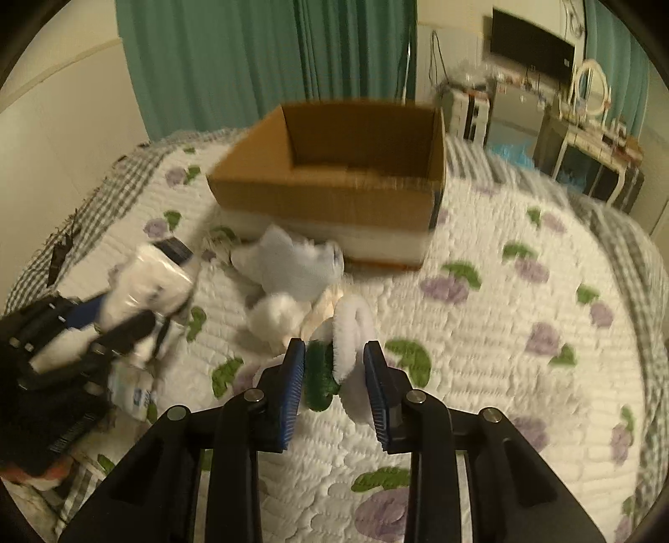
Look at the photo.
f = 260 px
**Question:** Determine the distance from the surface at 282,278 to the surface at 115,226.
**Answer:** 33.8 cm.

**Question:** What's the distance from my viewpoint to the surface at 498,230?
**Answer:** 26.7 cm.

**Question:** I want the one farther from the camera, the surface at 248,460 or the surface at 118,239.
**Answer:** The surface at 118,239.

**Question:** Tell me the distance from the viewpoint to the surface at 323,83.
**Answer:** 167.9 cm.

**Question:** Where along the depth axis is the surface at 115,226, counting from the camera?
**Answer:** 30.1 cm.

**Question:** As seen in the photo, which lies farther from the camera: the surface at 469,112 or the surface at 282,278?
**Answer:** The surface at 469,112.

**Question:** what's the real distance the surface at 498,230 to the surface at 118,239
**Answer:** 54.1 cm.

